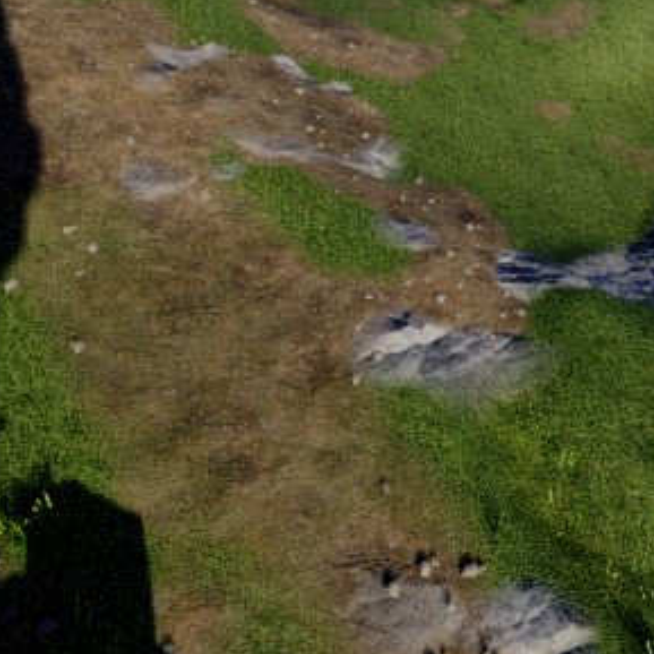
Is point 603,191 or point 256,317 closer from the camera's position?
point 256,317

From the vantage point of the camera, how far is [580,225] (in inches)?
988

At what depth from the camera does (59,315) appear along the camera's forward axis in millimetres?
17471

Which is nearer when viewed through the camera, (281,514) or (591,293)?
(281,514)

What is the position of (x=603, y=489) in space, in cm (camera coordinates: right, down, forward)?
(653, 376, 1727)

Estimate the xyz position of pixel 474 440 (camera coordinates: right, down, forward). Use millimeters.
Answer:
(3478, 2524, 17322)

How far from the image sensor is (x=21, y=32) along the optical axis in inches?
854

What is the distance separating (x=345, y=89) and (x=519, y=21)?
37.8 ft

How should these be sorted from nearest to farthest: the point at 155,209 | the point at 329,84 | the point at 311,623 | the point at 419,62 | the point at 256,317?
the point at 311,623, the point at 256,317, the point at 155,209, the point at 329,84, the point at 419,62

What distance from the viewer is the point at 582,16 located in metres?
31.3

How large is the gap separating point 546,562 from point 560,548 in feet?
2.39

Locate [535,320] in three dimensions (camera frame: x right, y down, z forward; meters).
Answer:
(5.80, -0.19, 19.88)

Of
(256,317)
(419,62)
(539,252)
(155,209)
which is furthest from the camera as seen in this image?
(419,62)

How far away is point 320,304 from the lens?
61.3 feet

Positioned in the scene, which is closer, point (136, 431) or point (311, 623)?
point (311, 623)

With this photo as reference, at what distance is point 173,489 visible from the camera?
1560 centimetres

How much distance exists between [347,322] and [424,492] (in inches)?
178

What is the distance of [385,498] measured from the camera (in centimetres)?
1597

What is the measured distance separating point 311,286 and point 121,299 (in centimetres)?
437

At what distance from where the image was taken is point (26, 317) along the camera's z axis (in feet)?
57.0

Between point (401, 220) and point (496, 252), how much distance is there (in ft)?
10.5

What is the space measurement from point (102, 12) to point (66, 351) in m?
11.9

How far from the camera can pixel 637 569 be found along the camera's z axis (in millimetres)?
16463
